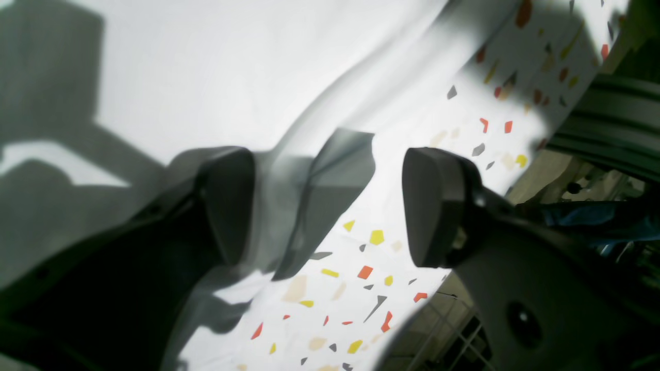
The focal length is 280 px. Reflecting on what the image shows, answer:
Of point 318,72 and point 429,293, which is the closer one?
point 318,72

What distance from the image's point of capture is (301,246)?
0.132 meters

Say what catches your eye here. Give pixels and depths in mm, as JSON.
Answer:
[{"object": "T-shirt", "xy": [217, 66], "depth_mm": 96}]

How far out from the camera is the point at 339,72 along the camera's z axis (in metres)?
0.112

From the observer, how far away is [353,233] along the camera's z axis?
0.152m

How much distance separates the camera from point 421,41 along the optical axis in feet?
0.388

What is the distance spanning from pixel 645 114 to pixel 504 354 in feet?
0.787

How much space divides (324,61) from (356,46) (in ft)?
0.047

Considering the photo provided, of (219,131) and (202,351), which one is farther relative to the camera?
(202,351)

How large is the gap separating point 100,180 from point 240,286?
7.2 centimetres

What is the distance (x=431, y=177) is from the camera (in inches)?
3.07

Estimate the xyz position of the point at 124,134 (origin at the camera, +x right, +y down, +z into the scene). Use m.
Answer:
(-0.067, -0.017, 0.088)

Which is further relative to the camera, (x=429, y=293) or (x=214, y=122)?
(x=429, y=293)

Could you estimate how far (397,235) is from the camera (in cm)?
16.5

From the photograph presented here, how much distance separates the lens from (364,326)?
193mm

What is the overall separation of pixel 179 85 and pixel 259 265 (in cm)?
7.7

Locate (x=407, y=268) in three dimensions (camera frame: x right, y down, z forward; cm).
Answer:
(4.7, 5.2, 18.2)

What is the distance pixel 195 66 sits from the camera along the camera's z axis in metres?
0.093
